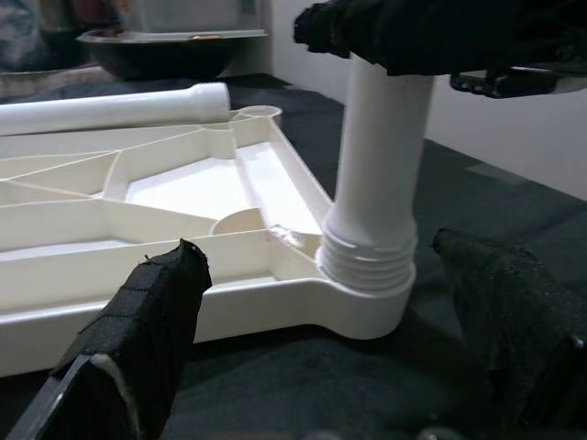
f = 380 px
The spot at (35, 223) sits 265 mm from the camera.
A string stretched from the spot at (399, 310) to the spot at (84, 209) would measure 228 mm.
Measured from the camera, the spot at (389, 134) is 158 mm away.
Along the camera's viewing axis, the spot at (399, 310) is 193 mm out.
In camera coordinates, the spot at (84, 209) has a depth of 269 mm.
